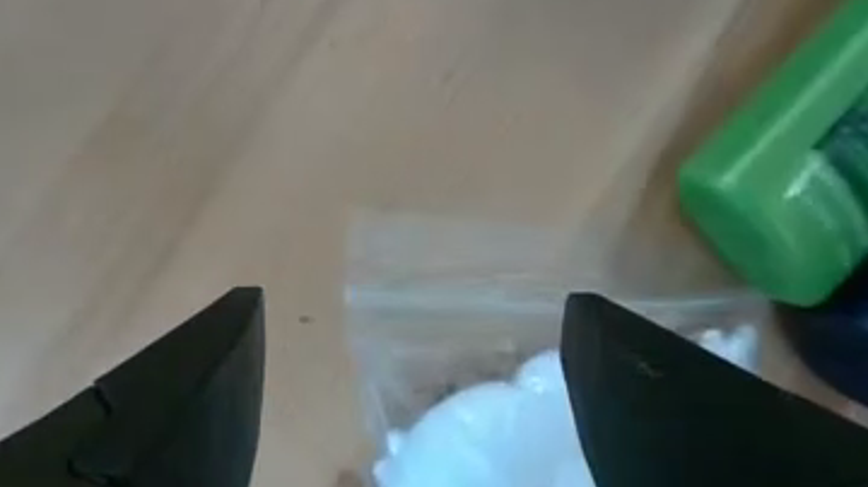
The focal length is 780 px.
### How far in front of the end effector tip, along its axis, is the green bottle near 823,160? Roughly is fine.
About 0.04 m.

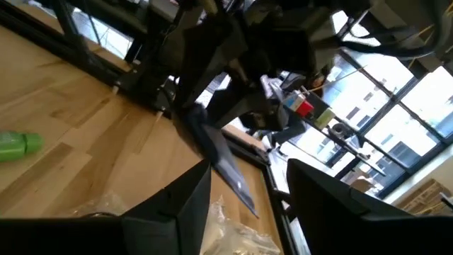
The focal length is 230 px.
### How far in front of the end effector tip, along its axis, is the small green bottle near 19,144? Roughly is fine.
About 0.14 m.

